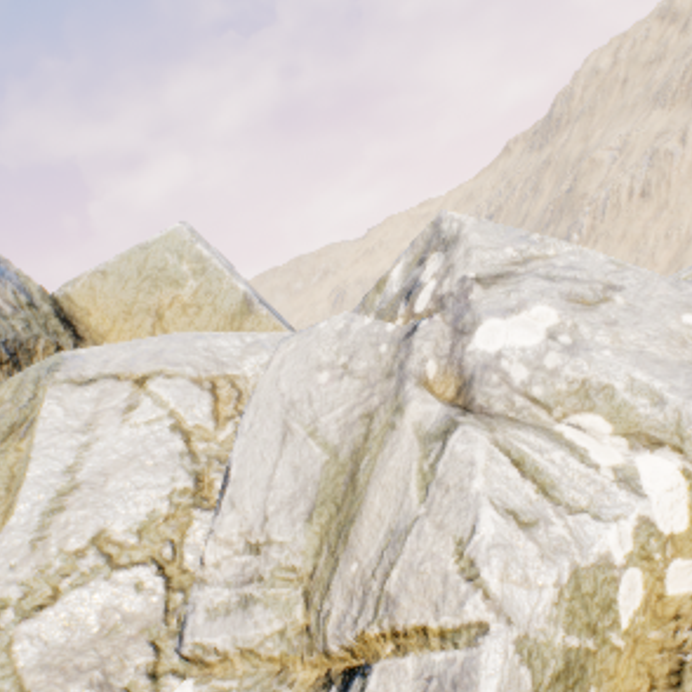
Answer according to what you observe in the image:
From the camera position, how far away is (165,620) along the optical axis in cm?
805

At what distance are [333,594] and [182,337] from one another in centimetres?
550

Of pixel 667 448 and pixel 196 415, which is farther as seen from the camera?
pixel 196 415

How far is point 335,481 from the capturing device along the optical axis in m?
6.28

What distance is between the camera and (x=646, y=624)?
4452 millimetres

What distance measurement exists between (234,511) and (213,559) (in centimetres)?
43

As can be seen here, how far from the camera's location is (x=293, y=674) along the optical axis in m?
5.74

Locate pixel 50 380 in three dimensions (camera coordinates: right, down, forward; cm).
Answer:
(-362, 43, 982)

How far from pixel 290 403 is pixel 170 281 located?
30.9ft

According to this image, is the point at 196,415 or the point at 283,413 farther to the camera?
the point at 196,415

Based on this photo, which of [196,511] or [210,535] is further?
[196,511]

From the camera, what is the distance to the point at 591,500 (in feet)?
14.7

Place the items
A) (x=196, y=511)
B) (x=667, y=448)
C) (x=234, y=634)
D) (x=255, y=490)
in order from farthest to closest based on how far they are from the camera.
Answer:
(x=196, y=511) > (x=255, y=490) > (x=234, y=634) > (x=667, y=448)

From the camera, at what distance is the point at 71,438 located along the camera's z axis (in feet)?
30.4

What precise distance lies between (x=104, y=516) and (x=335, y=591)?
160 inches

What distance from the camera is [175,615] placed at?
26.5 ft

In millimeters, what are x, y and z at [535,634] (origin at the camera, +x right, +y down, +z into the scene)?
(1019, 1535, 3907)

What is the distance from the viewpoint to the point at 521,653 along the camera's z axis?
3824 millimetres

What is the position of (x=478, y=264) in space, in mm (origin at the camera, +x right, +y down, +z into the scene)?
(1199, -714, 6571)

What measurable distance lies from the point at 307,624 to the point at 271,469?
4.72 feet

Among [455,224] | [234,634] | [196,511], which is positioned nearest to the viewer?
[234,634]

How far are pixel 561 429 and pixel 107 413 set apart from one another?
6.22 metres

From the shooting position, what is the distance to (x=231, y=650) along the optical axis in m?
6.16
